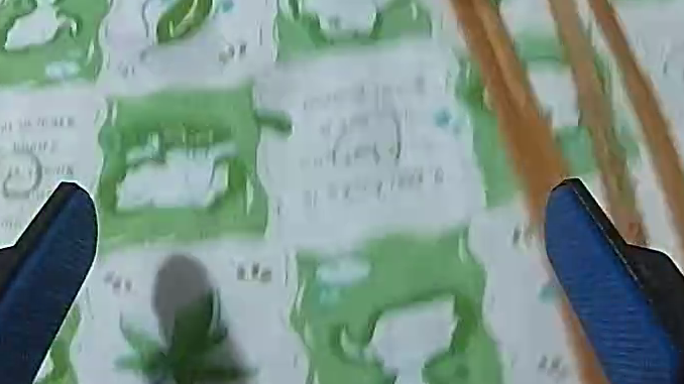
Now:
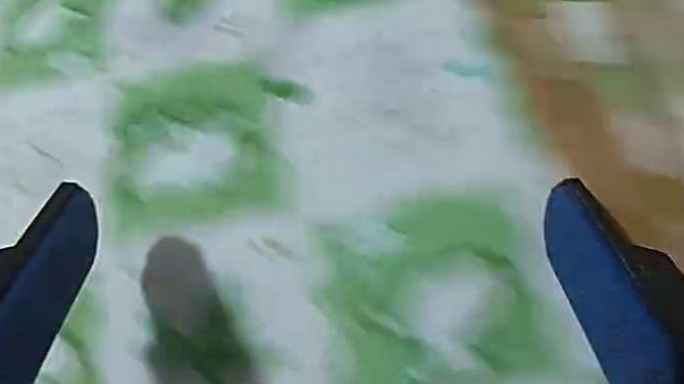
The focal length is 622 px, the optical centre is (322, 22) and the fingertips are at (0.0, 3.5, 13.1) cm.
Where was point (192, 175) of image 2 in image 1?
[177, 194]
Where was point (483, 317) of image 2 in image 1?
[447, 354]
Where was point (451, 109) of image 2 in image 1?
[429, 156]
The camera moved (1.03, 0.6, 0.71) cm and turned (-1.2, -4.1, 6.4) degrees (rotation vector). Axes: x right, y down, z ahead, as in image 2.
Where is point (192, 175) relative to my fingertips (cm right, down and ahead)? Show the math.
Match in image 1: (177, 194)
Lens distortion: small
Without the rotation = (177, 194) rotated by (1.2, 4.1, -6.4) degrees = (243, 190)
Shift in x = 243 − 192 = 51 px
Pixels from centre = 243 − 322 = -79 px
Depth = (focal length × move right − pixels from centre × move ahead) ÷ shift = (622 × 1.03 − (-79) × 0.71) ÷ 51 = (640.66 − (-56.09)) ÷ 51 = 696.75 ÷ 51 = 13.7 cm
Right of the camera ≈ -3.0 cm
Down from the camera ≈ 3.5 cm
From the fingertips = (right, down, depth) − fingertips = (-3.0, 3.5, 13.7) − (0.0, 3.5, 13.1) = (-3.0, 0.0, 0.6) cm
Between the fingers? maybe
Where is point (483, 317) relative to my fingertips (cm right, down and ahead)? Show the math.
Match in image 1: (447, 354)
Lens distortion: significant, but it mostly cancels in the depth
Without the rotation = (447, 354) rotated by (1.2, 4.1, -6.4) degrees = (528, 325)
Shift in x = 528 − 483 = 45 px
Pixels from centre = 528 − 322 = 206 px
Depth = (focal length × move right − pixels from centre × move ahead) ÷ shift = (622 × 1.03 − 206 × 0.71) ÷ 45 = (640.66 − 146.26) ÷ 45 = 494.4 ÷ 45 = 11.0 cm
Right of the camera ≈ 3.2 cm
Down from the camera ≈ 5.8 cm
From the fingertips = (right, down, depth) − fingertips = (3.2, 5.8, 11.0) − (0.0, 3.5, 13.1) = (3.2, 2.3, -2.1) cm
Between the fingers? maybe
